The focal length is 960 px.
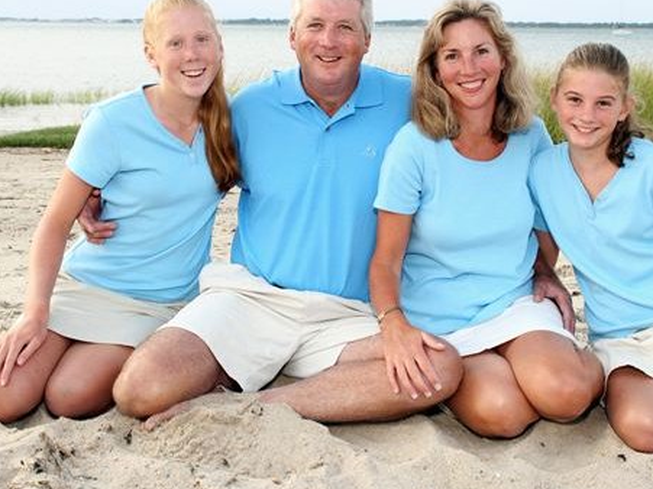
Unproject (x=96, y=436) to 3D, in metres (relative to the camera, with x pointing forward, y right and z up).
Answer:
(3.19, -0.75, -0.63)

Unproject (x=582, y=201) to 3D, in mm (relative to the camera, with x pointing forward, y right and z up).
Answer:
(3383, 908, 151)

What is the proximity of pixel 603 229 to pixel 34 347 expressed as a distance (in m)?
2.05

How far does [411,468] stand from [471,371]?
0.52 meters

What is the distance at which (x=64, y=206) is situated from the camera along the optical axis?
3519mm

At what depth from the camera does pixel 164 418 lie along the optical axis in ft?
10.7

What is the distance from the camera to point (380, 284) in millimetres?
3385

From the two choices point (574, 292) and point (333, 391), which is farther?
point (574, 292)

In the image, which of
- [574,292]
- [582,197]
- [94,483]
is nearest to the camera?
[94,483]

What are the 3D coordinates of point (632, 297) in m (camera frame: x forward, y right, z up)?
(3.34, 1.07, -0.19)

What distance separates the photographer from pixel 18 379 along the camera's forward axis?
340 centimetres

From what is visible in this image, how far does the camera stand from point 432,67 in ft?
11.6

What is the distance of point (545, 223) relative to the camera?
3554 millimetres

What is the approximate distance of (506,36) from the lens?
3.46m

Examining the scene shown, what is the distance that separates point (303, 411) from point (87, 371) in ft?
2.58

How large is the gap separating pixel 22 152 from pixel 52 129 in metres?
2.54

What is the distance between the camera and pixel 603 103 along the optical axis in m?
3.37

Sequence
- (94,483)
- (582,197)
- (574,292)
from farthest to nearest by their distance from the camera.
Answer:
(574,292)
(582,197)
(94,483)

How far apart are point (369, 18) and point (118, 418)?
174cm

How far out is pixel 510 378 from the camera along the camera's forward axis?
327 cm

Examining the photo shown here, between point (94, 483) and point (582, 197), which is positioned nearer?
point (94, 483)

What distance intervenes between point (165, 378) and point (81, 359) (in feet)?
1.28

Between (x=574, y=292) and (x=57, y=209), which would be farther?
(x=574, y=292)
